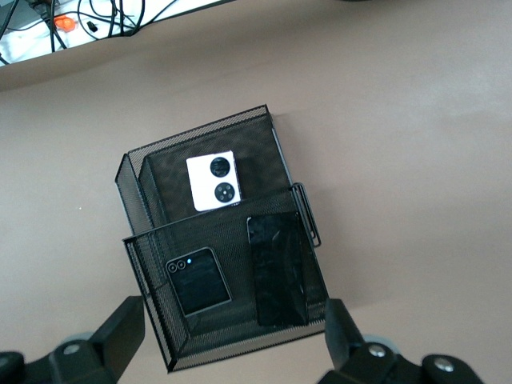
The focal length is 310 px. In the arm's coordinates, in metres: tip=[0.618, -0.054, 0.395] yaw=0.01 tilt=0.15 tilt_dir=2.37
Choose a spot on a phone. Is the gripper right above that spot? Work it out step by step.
Phone: pixel (274, 239)
Where the gripper would land: (269, 235)
Gap right in the image ≈ 0.008 m
Gap up in the image ≈ -0.006 m
Image right, in the arm's axes = (cos(yaw), sin(yaw)) = (cos(0.01), sin(0.01)) = (1.000, 0.010)
Image up, in the arm's axes = (-sin(yaw), cos(yaw)) = (-0.010, 1.000)
Move = gap right × image right + gap up × image up = 0.008 × (1.000, 0.010) + (-0.006) × (-0.010, 1.000) = (0.008, -0.006) m
New position = tip + move = (0.618, -0.054) + (0.008, -0.006) = (0.626, -0.060) m
Distance to move = √(0.008² + (-0.006)²) = 0.010 m
Lined up (within 0.02 m)? 0.010 < 0.02, so yes
